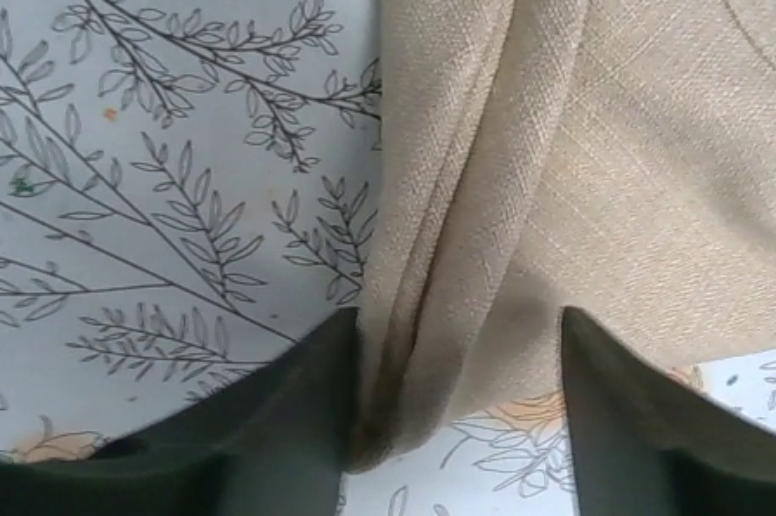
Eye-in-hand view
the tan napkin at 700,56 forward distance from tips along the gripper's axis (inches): 2
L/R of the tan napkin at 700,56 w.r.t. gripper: right
